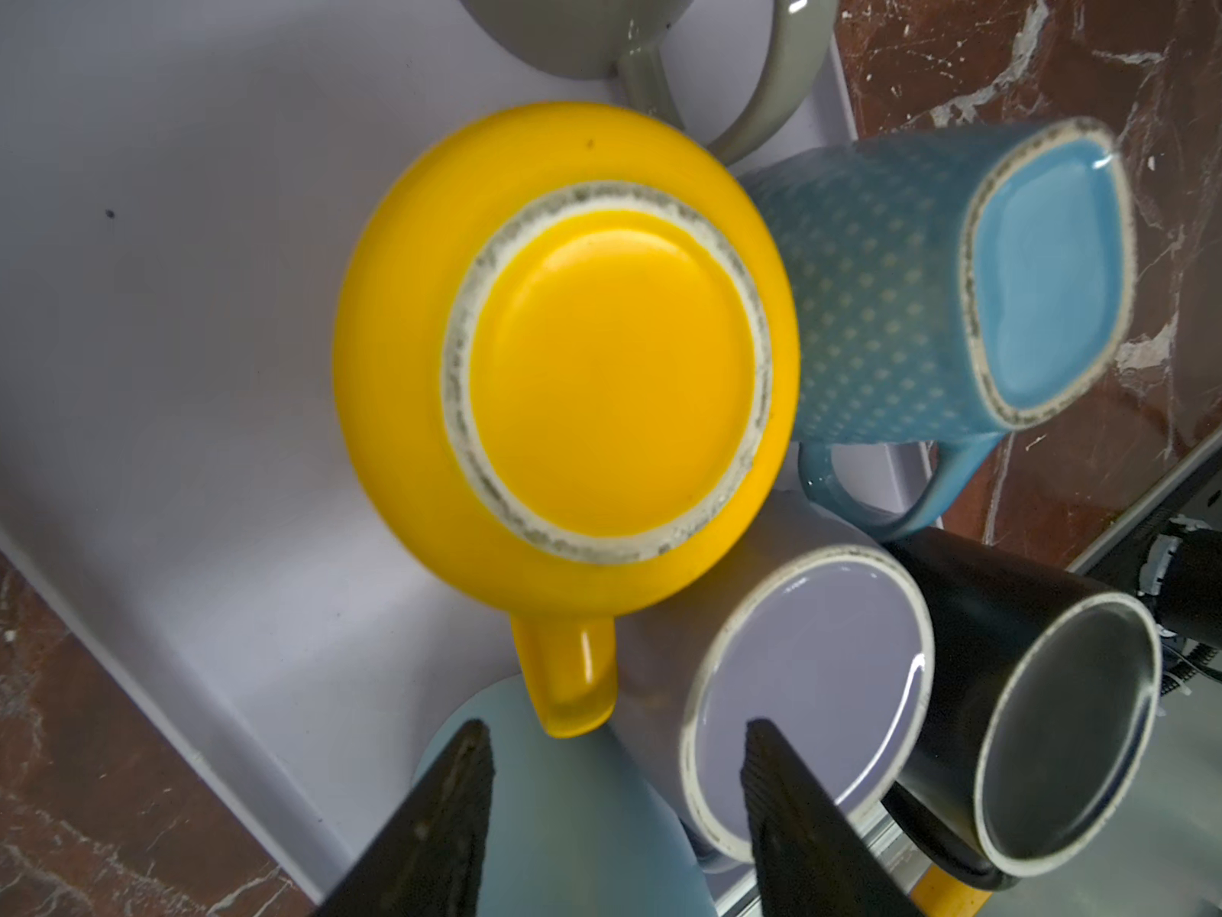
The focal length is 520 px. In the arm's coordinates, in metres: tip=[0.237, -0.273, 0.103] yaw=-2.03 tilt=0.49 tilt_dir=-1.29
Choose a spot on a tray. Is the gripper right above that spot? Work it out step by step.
Tray: pixel (144, 163)
Spot straight below the gripper: (598, 727)
Offset right in the picture ≈ -0.087 m
Offset up in the picture ≈ 0.113 m
Picture right, in the arm's axes = (cos(yaw), sin(yaw)) = (cos(-2.03), sin(-2.03)) = (-0.443, -0.896)
Picture up, in the arm's axes = (-sin(yaw), cos(yaw)) = (0.896, -0.443)
Move = offset right × picture right + offset up × picture up = -0.087 × (-0.443, -0.896) + 0.113 × (0.896, -0.443) = (0.140, 0.028) m
Target = tip + move = (0.237, -0.273) + (0.140, 0.028) = (0.377, -0.245) m
Distance to move = √(0.140² + 0.028²) = 0.143 m
Lined up (within 0.02 m)? 0.143 ≥ 0.02, so no
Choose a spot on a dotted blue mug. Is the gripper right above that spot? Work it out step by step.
Dotted blue mug: pixel (954, 240)
Spot straight below the gripper: (598, 727)
Offset right in the picture ≈ 0.059 m
Offset up in the picture ≈ 0.086 m
Picture right, in the arm's axes = (cos(yaw), sin(yaw)) = (cos(-2.03), sin(-2.03)) = (-0.443, -0.896)
Picture up, in the arm's axes = (-sin(yaw), cos(yaw)) = (0.896, -0.443)
Move = offset right × picture right + offset up × picture up = 0.059 × (-0.443, -0.896) + 0.086 × (0.896, -0.443) = (0.051, -0.091) m
Target = tip + move = (0.237, -0.273) + (0.051, -0.091) = (0.288, -0.364) m
Distance to move = √(0.051² + (-0.091)²) = 0.104 m
Lined up (within 0.02 m)? 0.104 ≥ 0.02, so no
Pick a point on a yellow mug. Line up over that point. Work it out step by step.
Yellow mug: pixel (567, 332)
Spot straight below the gripper: (598, 727)
Offset right in the picture ≈ -0.010 m
Offset up in the picture ≈ 0.070 m
Picture right, in the arm's axes = (cos(yaw), sin(yaw)) = (cos(-2.03), sin(-2.03)) = (-0.443, -0.896)
Picture up, in the arm's axes = (-sin(yaw), cos(yaw)) = (0.896, -0.443)
Move = offset right × picture right + offset up × picture up = -0.010 × (-0.443, -0.896) + 0.070 × (0.896, -0.443) = (0.067, -0.022) m
Target = tip + move = (0.237, -0.273) + (0.067, -0.022) = (0.304, -0.295) m
Distance to move = √(0.067² + (-0.022)²) = 0.071 m
Lined up before the move (within 0.02 m)? 0.071 ≥ 0.02, so no
